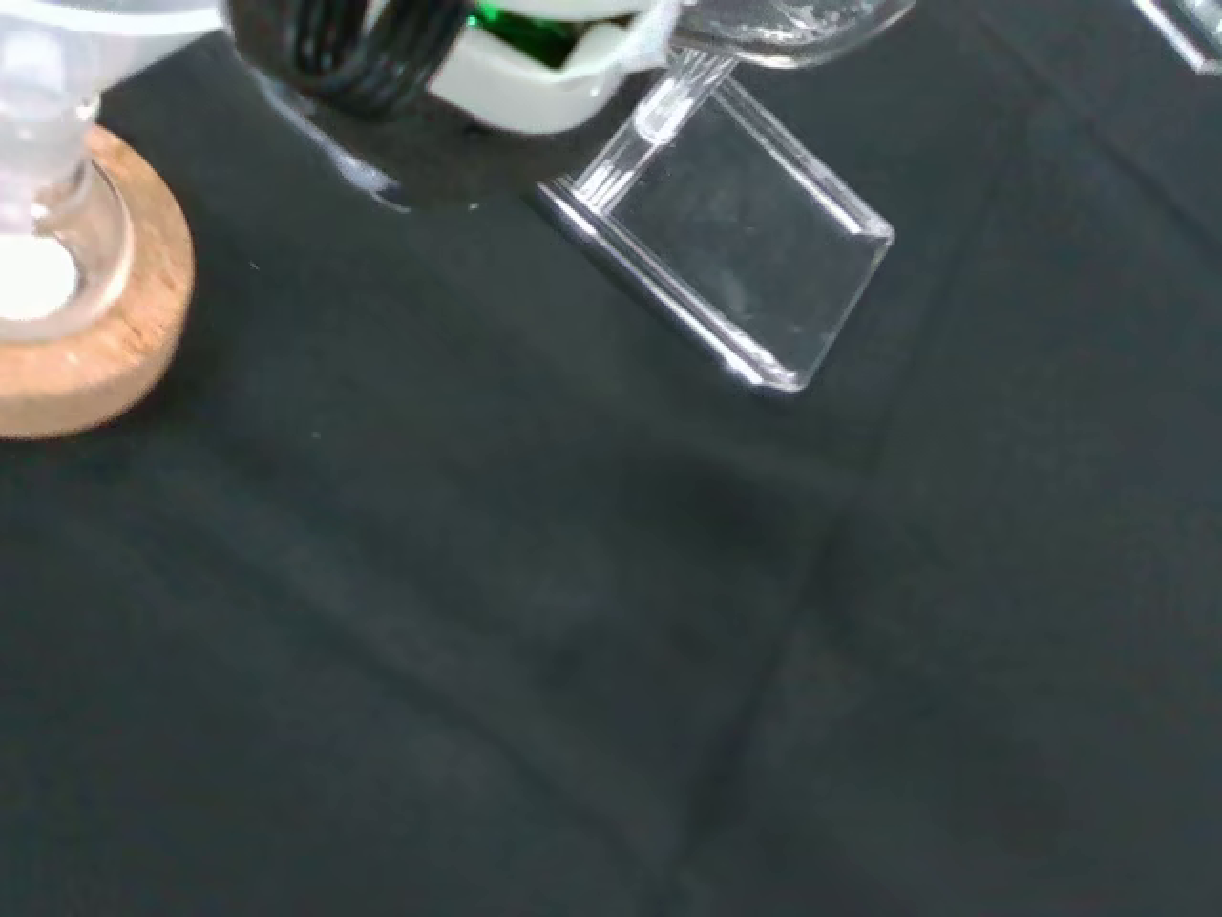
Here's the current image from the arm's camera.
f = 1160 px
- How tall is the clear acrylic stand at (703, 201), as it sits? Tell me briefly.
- The clear acrylic stand at (703, 201) stands 3.9 cm high.
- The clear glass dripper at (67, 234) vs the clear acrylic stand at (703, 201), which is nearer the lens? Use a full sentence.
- Between the clear acrylic stand at (703, 201) and the clear glass dripper at (67, 234), the nearer to the camera turns out to be the clear glass dripper.
